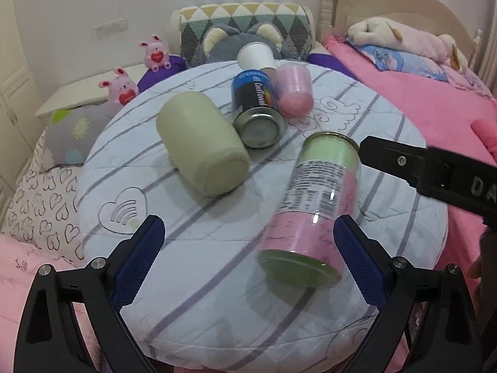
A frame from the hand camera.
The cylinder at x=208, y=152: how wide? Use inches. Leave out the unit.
2.8
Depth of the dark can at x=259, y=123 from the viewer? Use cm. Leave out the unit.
24.5
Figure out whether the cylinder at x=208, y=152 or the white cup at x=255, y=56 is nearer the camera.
cylinder
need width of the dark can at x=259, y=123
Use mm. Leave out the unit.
54
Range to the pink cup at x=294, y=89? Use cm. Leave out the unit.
28.9
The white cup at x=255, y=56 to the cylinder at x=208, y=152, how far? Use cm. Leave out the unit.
25.5
